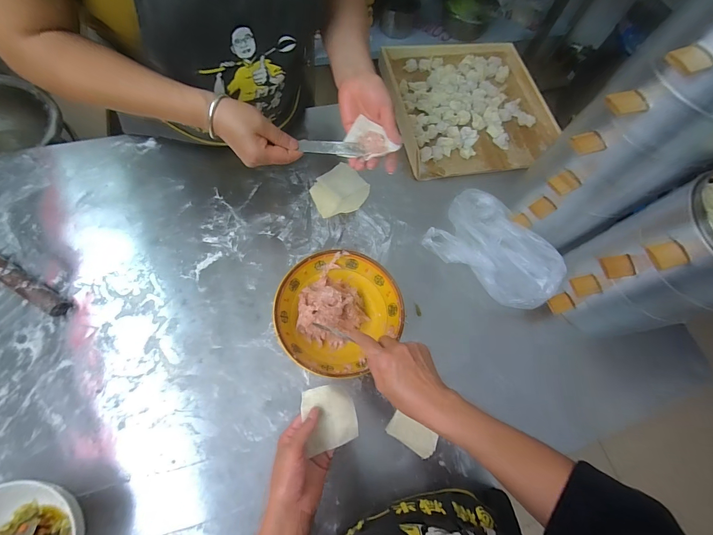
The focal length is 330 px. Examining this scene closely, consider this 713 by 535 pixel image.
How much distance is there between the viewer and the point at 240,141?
0.434 m

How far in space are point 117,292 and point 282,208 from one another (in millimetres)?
316

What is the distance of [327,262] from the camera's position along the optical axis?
1.811 feet

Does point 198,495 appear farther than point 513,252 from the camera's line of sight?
No

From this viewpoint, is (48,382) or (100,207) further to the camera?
(100,207)

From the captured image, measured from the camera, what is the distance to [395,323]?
20.67 inches

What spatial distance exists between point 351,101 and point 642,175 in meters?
0.448

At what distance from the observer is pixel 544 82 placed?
1.776 metres

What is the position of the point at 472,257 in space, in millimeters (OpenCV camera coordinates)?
(213, -19, 604)

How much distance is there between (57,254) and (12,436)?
284 millimetres

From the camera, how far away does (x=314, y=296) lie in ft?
1.706

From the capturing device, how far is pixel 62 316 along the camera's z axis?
0.538m

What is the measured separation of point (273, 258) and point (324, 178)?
0.624 feet

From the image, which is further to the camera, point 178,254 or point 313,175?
point 313,175

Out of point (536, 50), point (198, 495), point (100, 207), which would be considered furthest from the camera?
point (536, 50)

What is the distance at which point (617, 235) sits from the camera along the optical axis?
50.9 centimetres

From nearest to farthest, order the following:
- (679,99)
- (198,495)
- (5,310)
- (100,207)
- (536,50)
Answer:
(679,99)
(198,495)
(5,310)
(100,207)
(536,50)

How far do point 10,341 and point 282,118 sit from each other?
0.594 metres

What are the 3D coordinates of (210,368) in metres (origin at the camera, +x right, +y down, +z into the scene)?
(-0.234, 0.162, 0.528)

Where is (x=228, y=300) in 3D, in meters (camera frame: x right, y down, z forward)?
(-0.222, 0.057, 0.568)

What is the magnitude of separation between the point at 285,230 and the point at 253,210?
0.076m

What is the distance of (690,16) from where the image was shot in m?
0.363

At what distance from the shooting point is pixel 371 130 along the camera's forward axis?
0.506 m
